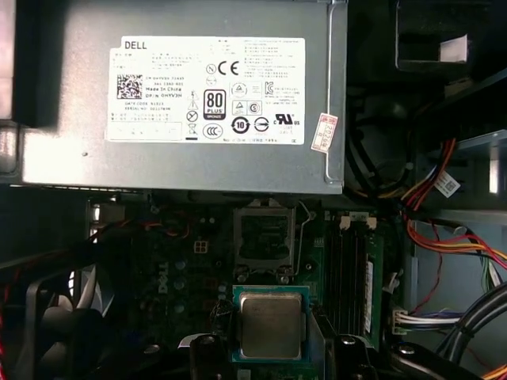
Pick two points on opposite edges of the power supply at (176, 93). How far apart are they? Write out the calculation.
Real size ≈ 12.2 cm
Edges: (36, 91), (344, 97)
Apparent size = sqrt((344 - 36)^2 + (97 - 91)^2) = 308 px
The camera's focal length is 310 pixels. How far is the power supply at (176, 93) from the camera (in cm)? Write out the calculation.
Depth = focal length * real size / apparent size = 310 * 12.2 / 308 = 12.3 cm
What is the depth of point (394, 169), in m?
0.276
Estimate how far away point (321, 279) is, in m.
0.264
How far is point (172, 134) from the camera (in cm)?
12.4
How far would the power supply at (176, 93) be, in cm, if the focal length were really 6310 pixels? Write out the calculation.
Depth = focal length * real size / apparent size = 6310 * 12.2 / 308 = 249.9 cm
